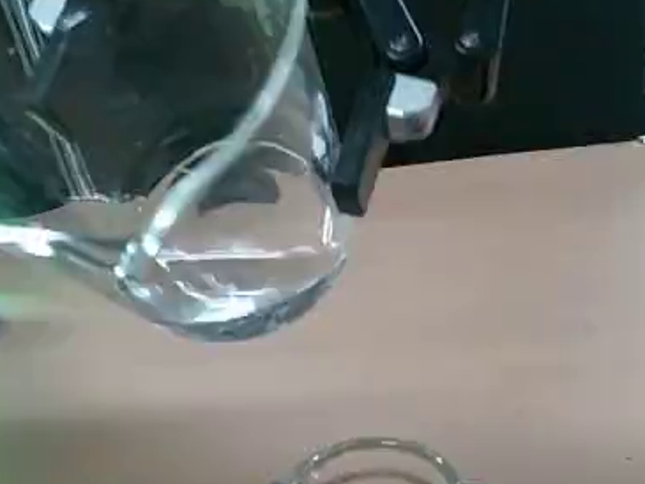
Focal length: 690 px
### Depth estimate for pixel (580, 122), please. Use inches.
That's 49.2 in.

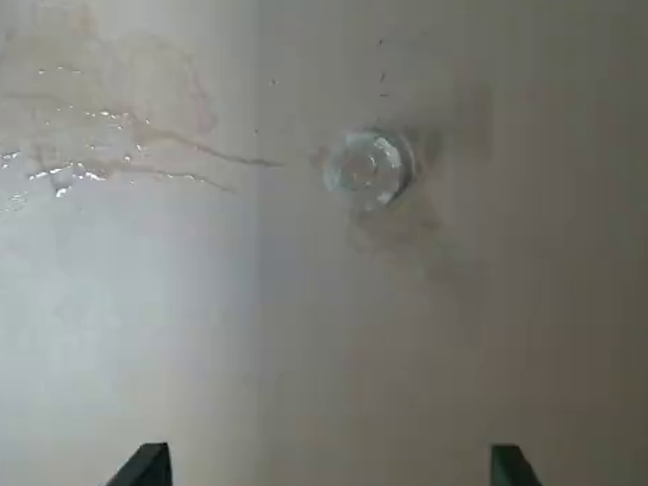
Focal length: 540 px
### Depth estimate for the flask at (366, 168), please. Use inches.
That's 23.2 in.

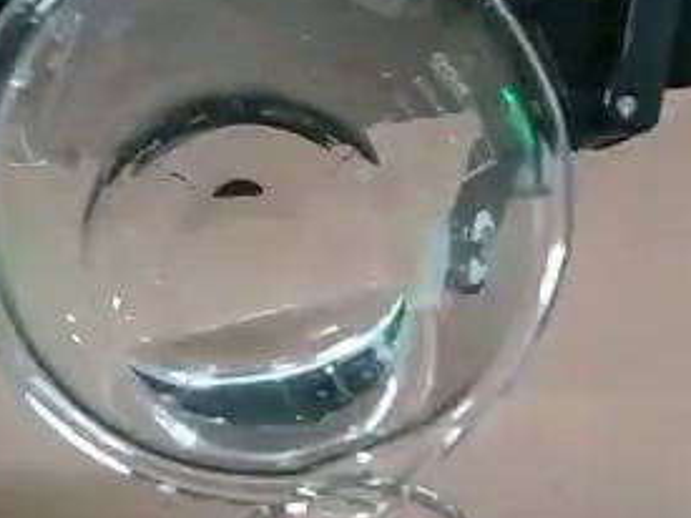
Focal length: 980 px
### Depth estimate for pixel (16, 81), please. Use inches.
That's 7.1 in.

